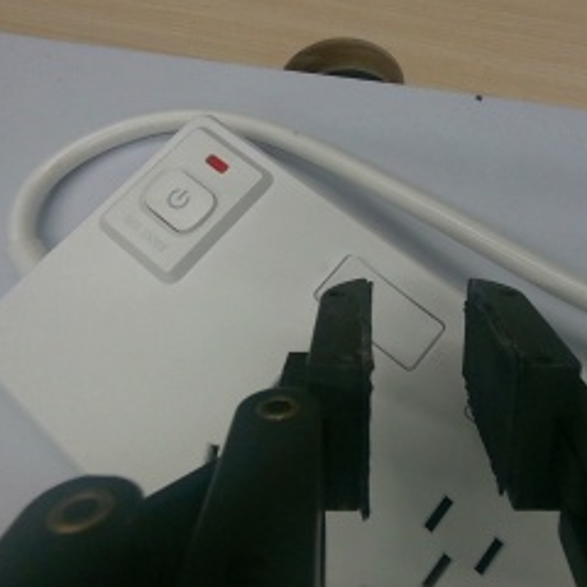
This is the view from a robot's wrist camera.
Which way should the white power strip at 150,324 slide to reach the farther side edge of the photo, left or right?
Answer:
right
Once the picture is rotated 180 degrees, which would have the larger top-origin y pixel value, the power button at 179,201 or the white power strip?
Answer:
the power button
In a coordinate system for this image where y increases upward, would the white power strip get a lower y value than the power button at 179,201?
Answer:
yes
